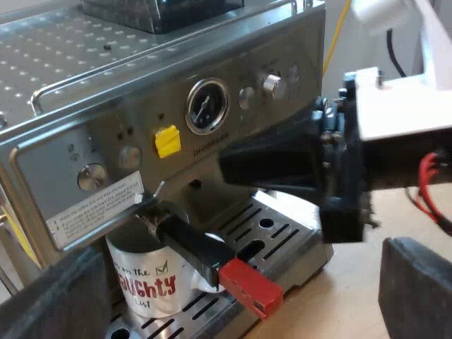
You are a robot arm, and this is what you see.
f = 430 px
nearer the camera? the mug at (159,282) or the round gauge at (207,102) The round gauge
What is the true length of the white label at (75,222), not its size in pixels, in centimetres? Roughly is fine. 7 centimetres
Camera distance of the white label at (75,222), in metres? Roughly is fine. 0.28 metres
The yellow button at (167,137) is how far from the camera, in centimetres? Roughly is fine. 31 centimetres
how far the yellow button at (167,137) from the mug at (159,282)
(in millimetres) 170 millimetres
